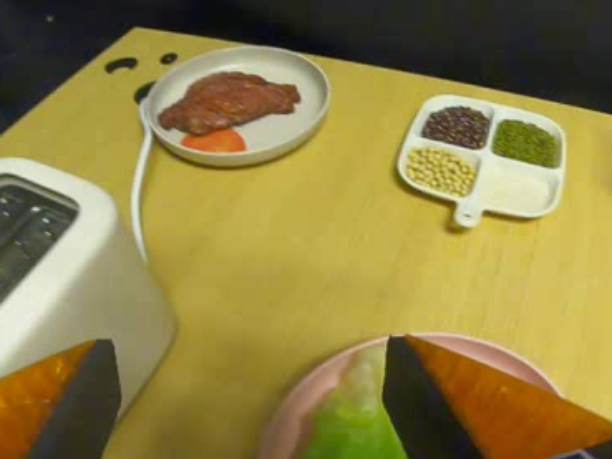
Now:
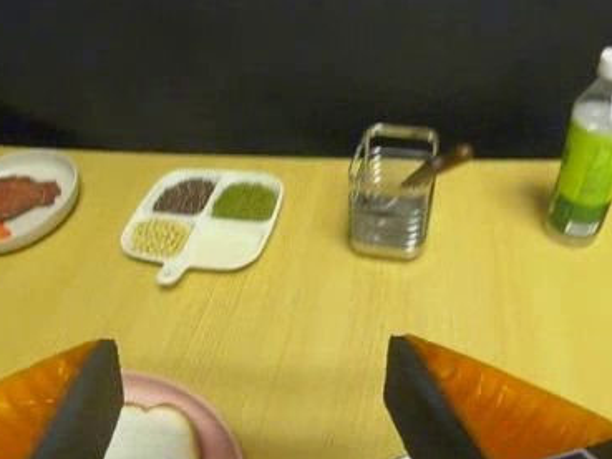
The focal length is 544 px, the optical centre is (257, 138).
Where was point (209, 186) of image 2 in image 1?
[483, 119]
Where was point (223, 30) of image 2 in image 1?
out of view
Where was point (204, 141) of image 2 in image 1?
[461, 68]
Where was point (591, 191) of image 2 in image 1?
out of view
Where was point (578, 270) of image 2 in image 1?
out of view
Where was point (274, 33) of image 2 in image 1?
out of view
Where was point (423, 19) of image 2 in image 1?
out of view
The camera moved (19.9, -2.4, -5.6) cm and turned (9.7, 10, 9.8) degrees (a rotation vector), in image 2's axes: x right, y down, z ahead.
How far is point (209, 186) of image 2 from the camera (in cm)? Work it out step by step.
In image 1: (483, 119)
Lens distortion: too large to triangulate
Depth by eye ≈ 62.2 cm
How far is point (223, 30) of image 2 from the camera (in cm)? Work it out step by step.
In image 1: out of view, so can't triangulate
Depth by eye ≈ 65.6 cm
